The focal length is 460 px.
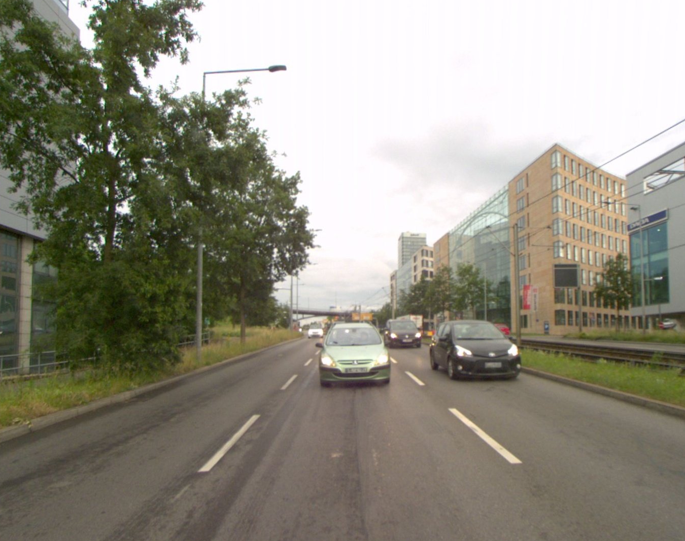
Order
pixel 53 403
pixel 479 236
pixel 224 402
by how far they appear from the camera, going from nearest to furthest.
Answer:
pixel 53 403 → pixel 224 402 → pixel 479 236

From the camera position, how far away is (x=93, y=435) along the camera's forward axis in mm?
7028

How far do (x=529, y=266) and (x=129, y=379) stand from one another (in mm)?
76899

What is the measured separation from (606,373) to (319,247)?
1861 centimetres

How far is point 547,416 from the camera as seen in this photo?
7464mm

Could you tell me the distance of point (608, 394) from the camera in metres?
8.65

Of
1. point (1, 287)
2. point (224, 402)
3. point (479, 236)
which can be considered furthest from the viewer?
point (479, 236)

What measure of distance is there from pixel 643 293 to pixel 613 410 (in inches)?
1516

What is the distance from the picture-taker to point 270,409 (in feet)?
28.7

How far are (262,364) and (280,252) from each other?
9.92m

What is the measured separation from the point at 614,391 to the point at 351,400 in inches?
206

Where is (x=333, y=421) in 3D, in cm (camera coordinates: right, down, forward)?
(-14, 256, 754)

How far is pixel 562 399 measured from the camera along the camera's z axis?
8.93 meters

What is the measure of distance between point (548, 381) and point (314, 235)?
772 inches

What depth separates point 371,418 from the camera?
7.67m

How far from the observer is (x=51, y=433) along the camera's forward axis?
23.5ft

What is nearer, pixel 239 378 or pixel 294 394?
pixel 294 394

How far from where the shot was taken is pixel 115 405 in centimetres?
918

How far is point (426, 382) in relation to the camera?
39.1ft

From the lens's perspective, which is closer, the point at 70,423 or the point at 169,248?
the point at 70,423

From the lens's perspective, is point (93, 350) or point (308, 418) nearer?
point (308, 418)

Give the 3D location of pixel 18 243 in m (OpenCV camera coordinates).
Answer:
(-17.39, -1.35, 25.23)

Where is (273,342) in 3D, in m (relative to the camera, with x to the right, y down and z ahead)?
(-4.64, 4.99, 31.09)
